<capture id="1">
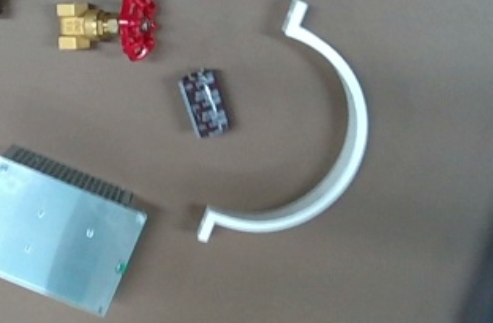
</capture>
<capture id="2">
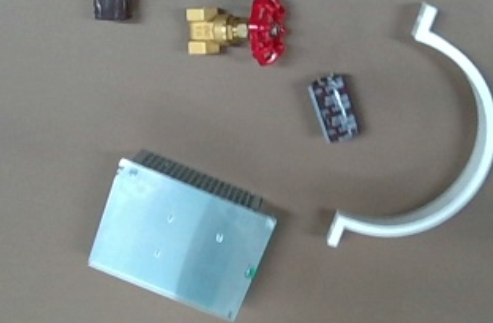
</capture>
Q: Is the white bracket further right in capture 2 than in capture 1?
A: yes
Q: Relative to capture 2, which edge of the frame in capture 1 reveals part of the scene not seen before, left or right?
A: right
